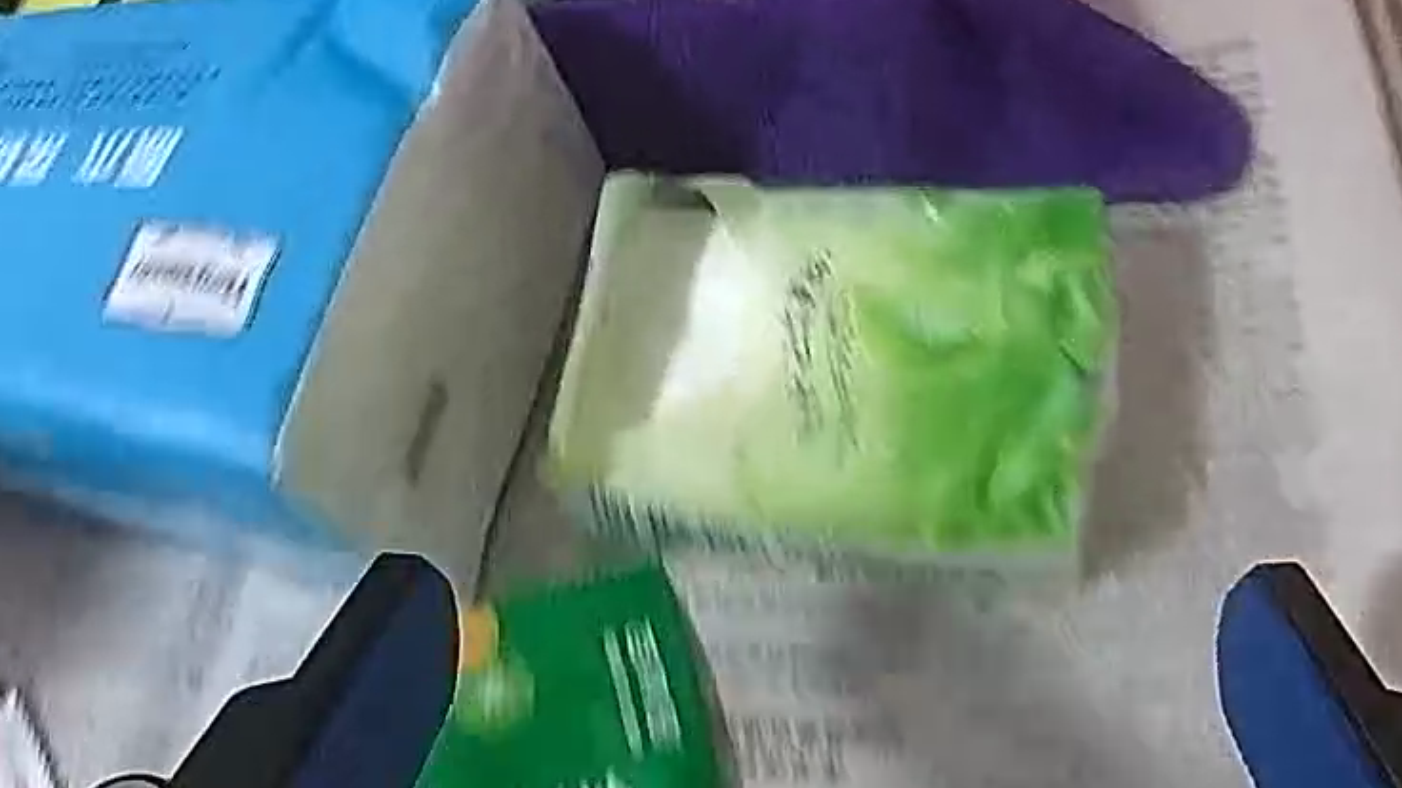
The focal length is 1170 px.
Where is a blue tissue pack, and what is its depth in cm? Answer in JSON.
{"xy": [218, 261], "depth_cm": 13.8}
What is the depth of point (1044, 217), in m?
0.164
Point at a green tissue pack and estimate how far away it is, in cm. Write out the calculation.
Position in the image: (884, 374)
Edge pixels: (566, 358), (1110, 379)
Apparent span = √((1110 − 566)² + (379 − 358)²) = 544 px
Actual span ≈ 7.4 cm
Depth = focal length × actual span ÷ apparent span = 1170 × 7.4 ÷ 544 = 15.9 cm
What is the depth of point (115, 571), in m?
0.179
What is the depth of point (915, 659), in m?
0.154
